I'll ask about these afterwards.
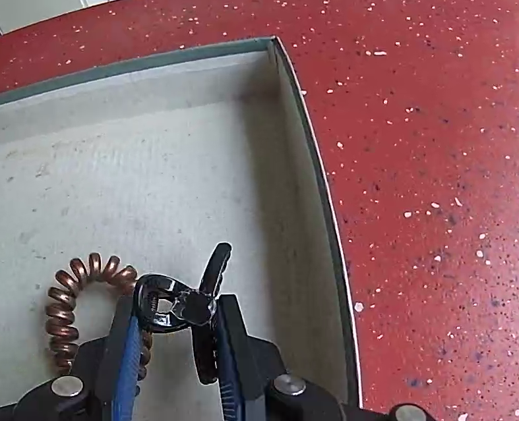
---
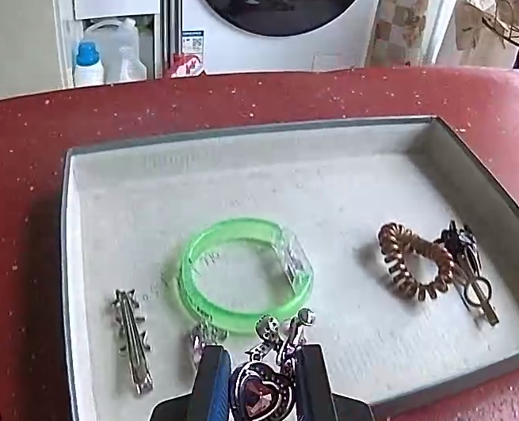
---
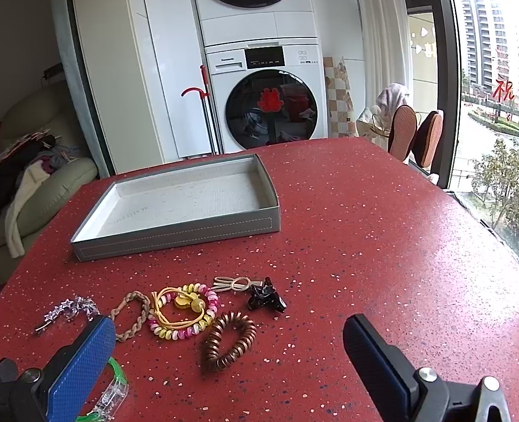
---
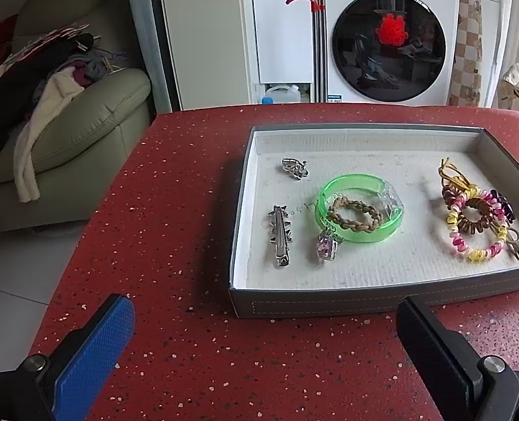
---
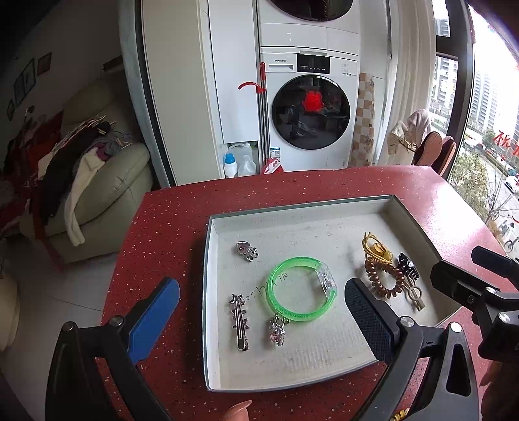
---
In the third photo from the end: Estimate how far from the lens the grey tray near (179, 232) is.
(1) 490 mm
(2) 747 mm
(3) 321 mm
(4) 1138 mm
(3)

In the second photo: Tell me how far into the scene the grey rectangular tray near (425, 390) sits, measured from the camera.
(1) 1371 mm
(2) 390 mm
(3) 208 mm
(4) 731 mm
(3)

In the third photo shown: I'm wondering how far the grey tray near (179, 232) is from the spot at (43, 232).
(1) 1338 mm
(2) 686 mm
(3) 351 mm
(3)

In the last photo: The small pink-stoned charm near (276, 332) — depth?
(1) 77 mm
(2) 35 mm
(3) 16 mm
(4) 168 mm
(4)

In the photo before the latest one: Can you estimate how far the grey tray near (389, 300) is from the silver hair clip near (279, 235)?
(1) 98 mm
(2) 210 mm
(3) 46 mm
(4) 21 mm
(1)

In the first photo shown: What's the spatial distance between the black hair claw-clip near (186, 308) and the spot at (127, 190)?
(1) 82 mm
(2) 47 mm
(1)

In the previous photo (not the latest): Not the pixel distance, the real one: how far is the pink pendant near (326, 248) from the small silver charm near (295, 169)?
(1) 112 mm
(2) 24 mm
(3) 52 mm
(1)

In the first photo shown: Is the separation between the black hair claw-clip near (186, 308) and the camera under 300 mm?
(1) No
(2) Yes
(2)

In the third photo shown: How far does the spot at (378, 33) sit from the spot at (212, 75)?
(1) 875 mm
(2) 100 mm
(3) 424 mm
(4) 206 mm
(1)

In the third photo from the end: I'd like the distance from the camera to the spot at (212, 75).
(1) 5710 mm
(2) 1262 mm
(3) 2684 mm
(2)

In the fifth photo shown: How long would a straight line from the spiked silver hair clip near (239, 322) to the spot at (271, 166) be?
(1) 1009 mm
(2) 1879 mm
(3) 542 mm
(1)

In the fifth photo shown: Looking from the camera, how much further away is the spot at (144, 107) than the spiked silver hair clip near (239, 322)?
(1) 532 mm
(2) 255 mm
(1)

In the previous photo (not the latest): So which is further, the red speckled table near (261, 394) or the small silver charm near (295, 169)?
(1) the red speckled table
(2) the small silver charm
(2)

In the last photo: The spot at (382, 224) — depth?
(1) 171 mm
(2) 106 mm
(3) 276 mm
(3)

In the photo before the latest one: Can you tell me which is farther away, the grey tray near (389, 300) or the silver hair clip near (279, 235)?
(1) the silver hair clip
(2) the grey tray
(1)

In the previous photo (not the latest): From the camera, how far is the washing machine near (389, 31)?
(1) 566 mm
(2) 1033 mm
(2)

